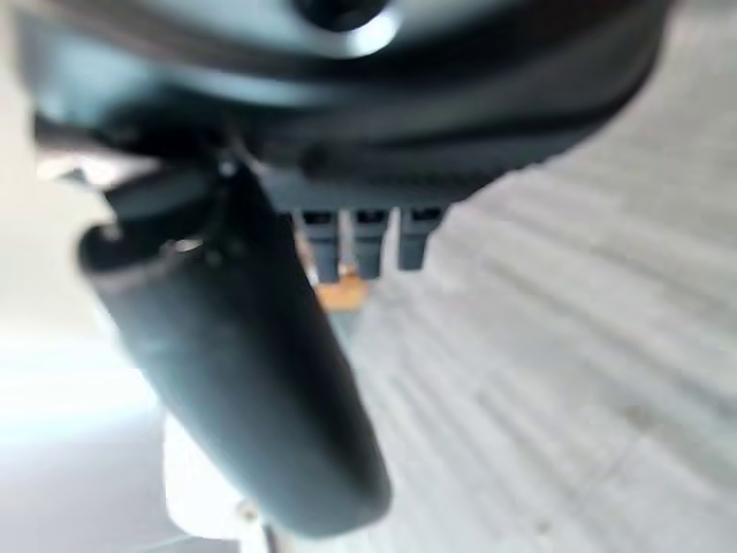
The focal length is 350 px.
### How far does the spot at pixel [189, 387] lie from the point of view of this shot, in millimeters?
About 73 mm

### What's the z-distance of the spot at pixel [359, 474] from the camera, in millimeters?
About 104 mm

### Please determine whether the spot at pixel [359, 409] is closer to the camera than the spot at pixel [204, 254]. Reply YES or NO.
NO

### Does the spot at pixel [400, 44] or the spot at pixel [412, 363] sit farther from the camera?
The spot at pixel [412, 363]

### From where this photo was taken, how far away is the spot at pixel [563, 122], in millimeters?
About 72 mm

### Let me check the distance from the spot at pixel [359, 409] to the spot at pixel [412, 363]. Measure in millimeters.
About 1010 mm

